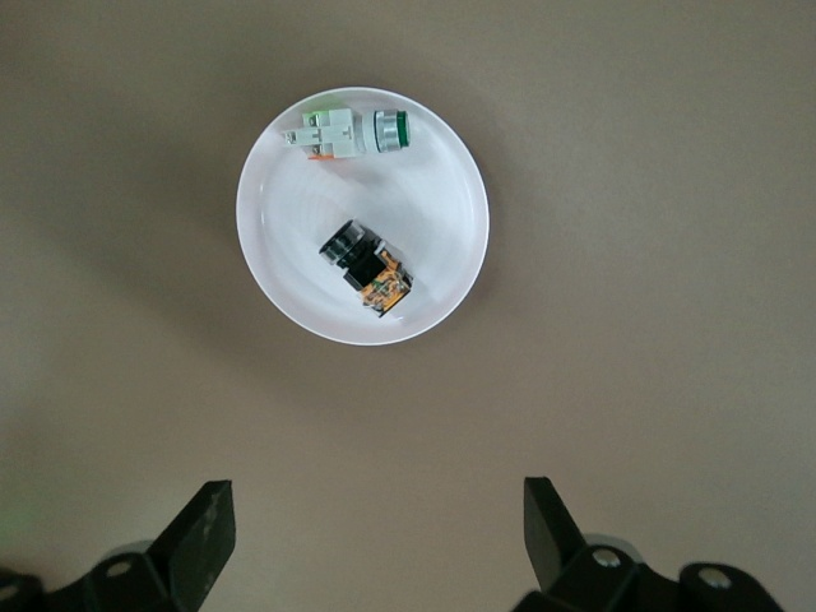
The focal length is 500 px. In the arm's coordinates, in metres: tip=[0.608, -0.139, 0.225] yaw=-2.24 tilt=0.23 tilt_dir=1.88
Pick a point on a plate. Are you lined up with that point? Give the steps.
Plate: pixel (440, 216)
Going straight down, the gripper lands at: (431, 299)
Gap right in the image: about 0.006 m
Gap up in the image: about 0.062 m
Image right, in the arm's axes = (cos(yaw), sin(yaw)) = (cos(-2.24), sin(-2.24)) = (-0.620, -0.784)
Image up, in the arm's axes = (-sin(yaw), cos(yaw)) = (0.784, -0.620)
Move = gap right * image right + gap up * image up = 0.006 * (-0.620, -0.784) + 0.062 * (0.784, -0.620) = (0.045, -0.043) m
Target = tip + move = (0.608, -0.139) + (0.045, -0.043) = (0.653, -0.182) m
Length of the move = sqrt(0.045^2 + (-0.043)^2) = 0.062 m
Lined up (within 0.02 m)? 0.062 >= 0.02, so no
